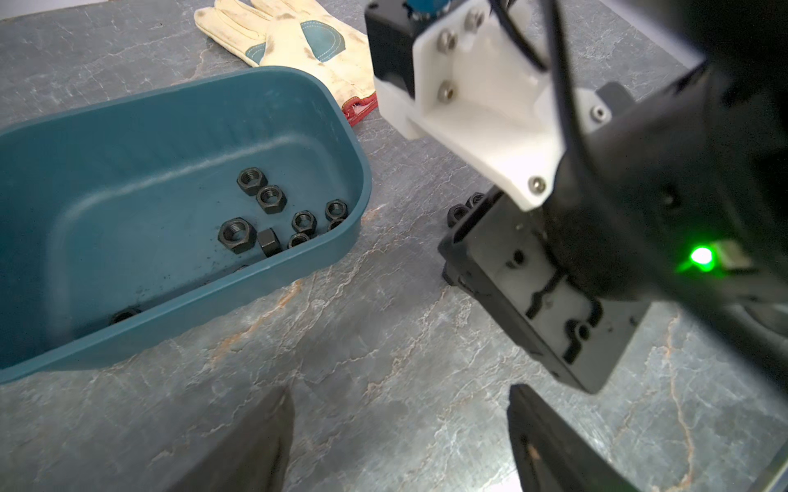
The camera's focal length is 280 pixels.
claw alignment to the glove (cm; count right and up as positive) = [-12.5, 14.6]
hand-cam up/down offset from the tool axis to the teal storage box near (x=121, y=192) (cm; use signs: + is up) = 1.7
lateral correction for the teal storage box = left
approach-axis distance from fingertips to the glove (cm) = 32.4
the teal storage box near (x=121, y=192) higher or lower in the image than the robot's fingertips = higher
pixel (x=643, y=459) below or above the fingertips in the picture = below
